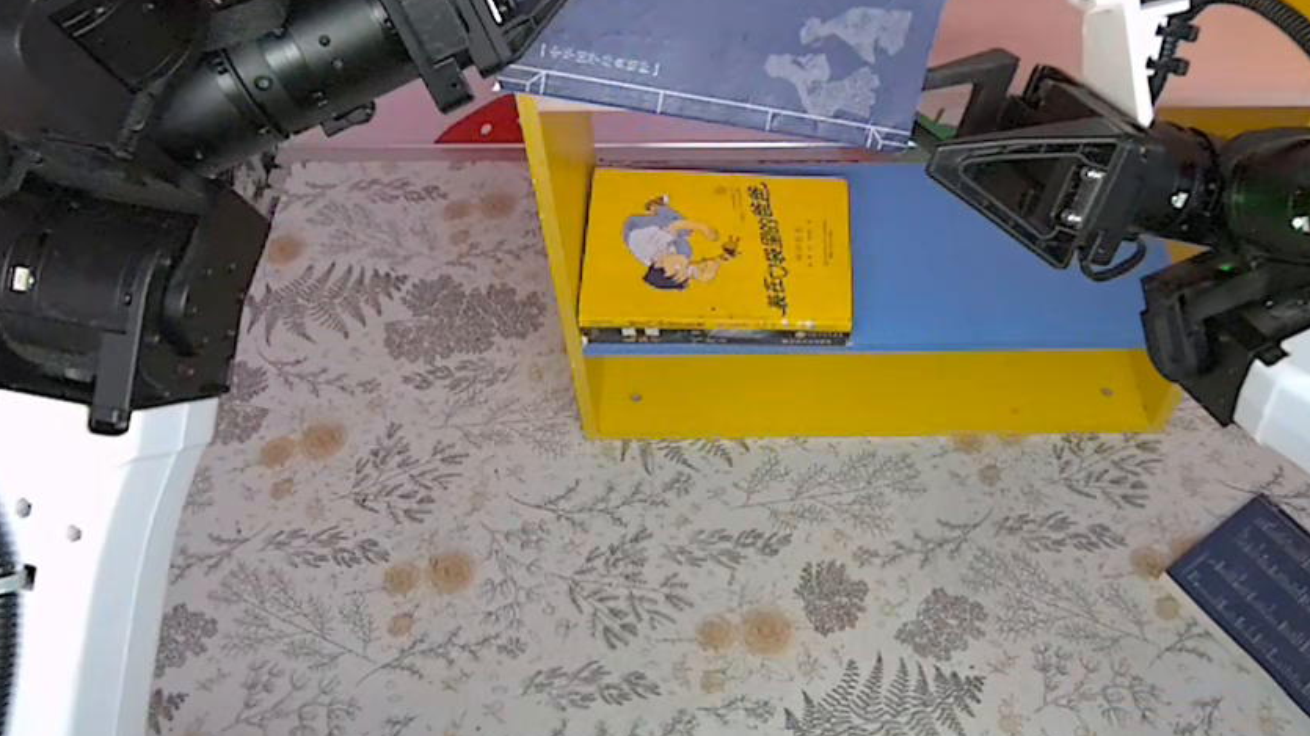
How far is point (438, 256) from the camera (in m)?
1.16
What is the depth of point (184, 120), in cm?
39.8
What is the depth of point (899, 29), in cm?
49.7
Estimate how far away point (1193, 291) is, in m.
0.56
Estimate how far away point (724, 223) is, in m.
0.93
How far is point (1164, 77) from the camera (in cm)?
54.3
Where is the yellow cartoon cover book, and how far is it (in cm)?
(672, 259), 90.8 cm
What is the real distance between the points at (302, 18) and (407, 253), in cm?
78.7
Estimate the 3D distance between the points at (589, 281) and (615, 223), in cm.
5.5
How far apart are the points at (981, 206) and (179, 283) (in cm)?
31.6
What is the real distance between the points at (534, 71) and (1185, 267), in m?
0.35
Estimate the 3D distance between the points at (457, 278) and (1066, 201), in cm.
76.6
